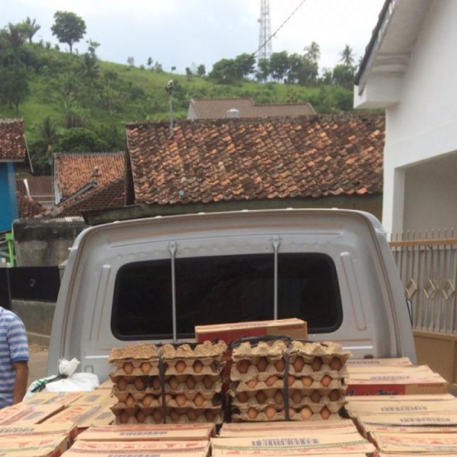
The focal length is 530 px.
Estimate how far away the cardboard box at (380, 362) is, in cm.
250.0
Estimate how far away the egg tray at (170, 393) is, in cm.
192.3
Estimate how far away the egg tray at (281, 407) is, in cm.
185.1
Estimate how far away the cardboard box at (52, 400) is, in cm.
236.9
